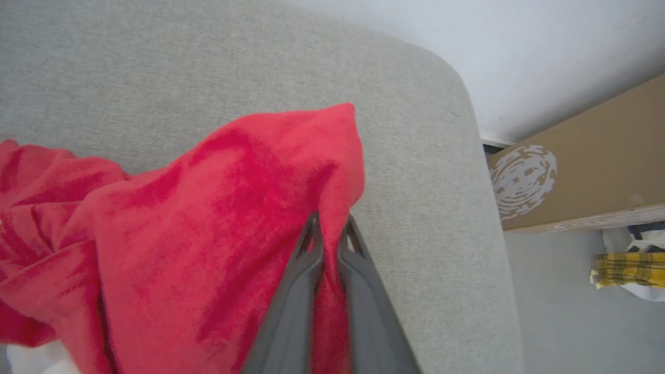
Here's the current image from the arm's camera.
Of the two, the spot at (129,159) and the cardboard box located at (582,166), the one nearest the camera is the spot at (129,159).
From where the picture was taken, the spot at (173,40) is about 8.5 inches away.
The range from the camera to the spot at (537,197) is 25.4 inches.
Looking through the camera, the spot at (539,43) is about 18.6 inches away.
